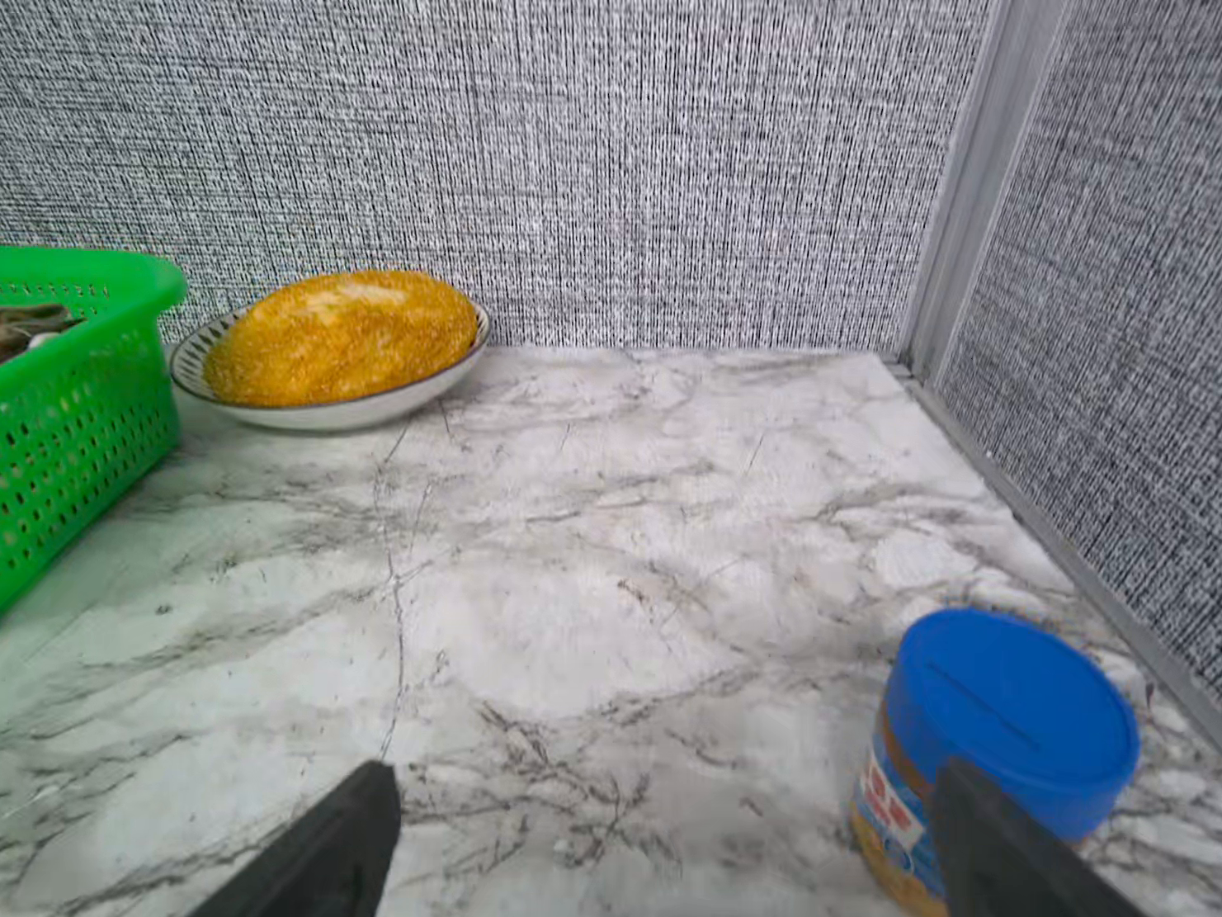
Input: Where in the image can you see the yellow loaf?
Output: column 339, row 339
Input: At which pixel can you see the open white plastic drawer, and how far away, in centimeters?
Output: I'd need a view that shows the open white plastic drawer, and this one doesn't.
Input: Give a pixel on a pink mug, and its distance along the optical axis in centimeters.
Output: I can't tell, because I don't see any pink mug.
